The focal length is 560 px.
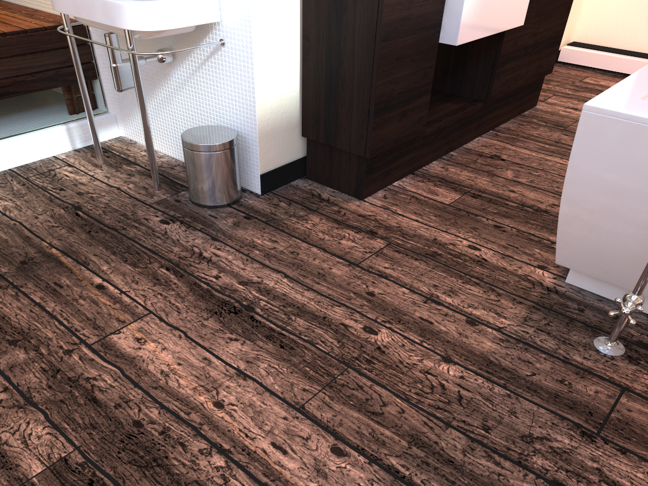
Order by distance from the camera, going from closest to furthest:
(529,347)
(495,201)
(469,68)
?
(529,347) < (495,201) < (469,68)

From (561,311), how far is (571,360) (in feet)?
0.74

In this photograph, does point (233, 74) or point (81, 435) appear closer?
point (81, 435)

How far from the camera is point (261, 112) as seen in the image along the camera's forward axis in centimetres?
220

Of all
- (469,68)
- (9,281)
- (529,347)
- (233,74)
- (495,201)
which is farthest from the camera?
(469,68)

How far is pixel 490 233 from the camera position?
2.18m

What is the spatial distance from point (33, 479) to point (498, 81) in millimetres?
2646

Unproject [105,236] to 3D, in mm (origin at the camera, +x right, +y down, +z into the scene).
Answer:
(-810, -108, 2083)

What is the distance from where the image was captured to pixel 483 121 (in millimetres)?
2995

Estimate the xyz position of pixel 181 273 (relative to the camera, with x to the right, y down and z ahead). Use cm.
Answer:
(-48, 3, 190)

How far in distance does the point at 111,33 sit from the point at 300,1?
0.72m

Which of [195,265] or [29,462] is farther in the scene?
[195,265]

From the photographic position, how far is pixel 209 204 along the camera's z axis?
2.28 m

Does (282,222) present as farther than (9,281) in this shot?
Yes

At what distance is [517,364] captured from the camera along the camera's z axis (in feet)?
5.18

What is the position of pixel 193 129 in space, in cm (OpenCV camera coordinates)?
(-52, -54, 224)

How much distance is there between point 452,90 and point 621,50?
2.16 m

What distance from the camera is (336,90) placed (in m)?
2.18

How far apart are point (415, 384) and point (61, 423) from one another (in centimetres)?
90

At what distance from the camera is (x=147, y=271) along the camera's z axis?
6.24 feet

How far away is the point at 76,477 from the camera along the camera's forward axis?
1.26m

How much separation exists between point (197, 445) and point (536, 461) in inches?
31.7

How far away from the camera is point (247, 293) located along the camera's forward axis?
1815 millimetres
